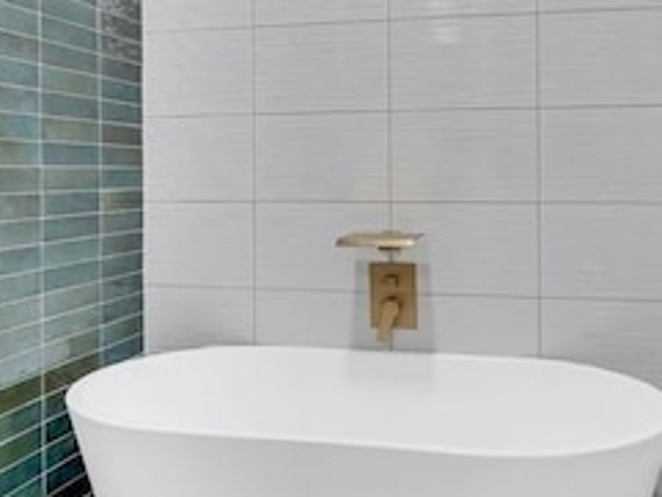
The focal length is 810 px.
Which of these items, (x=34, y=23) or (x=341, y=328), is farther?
(x=341, y=328)

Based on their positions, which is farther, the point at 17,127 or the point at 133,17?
the point at 133,17

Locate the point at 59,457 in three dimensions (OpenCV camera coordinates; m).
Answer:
(-0.71, 0.54, 2.26)

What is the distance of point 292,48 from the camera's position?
7.90 feet

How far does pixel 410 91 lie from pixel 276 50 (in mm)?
436

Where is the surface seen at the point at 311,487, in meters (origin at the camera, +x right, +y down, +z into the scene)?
(-0.03, 0.45, 1.62)

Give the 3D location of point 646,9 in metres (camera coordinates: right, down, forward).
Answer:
(0.87, -0.66, 2.12)

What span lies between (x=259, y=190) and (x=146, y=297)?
507mm

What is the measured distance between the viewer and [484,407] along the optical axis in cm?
226

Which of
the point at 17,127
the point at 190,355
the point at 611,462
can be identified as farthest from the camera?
the point at 190,355

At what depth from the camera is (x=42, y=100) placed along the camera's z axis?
2101 mm

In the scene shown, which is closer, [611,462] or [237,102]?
[611,462]

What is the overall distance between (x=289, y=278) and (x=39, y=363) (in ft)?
2.37

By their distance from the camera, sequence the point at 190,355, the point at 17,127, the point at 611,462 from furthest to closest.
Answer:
the point at 190,355 → the point at 17,127 → the point at 611,462

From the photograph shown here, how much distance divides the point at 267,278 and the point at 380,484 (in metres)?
1.02

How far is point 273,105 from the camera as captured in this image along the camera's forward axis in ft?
8.01

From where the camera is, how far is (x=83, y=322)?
2322 mm

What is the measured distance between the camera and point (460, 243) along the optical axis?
2328mm

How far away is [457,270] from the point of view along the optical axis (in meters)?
2.33

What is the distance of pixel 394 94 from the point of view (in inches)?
91.9

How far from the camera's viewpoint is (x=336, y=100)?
2.38 m

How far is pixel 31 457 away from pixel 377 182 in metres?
1.16

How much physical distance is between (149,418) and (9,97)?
0.90 metres
